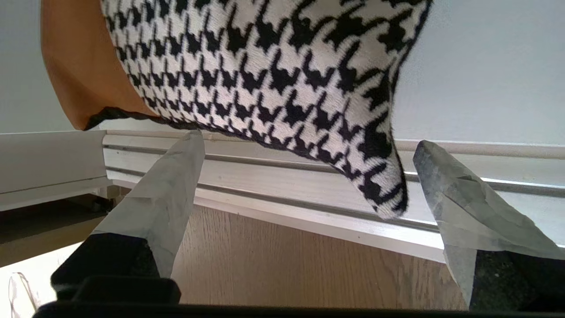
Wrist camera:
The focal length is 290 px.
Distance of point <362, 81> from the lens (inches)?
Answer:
4.5 in.
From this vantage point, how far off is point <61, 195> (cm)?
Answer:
47.7 cm.
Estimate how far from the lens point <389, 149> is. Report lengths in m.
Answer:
0.113 m.
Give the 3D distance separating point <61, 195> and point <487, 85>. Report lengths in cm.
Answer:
59.9 cm.
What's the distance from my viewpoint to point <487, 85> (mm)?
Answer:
190 mm.
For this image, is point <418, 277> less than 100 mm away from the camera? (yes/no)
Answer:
No.
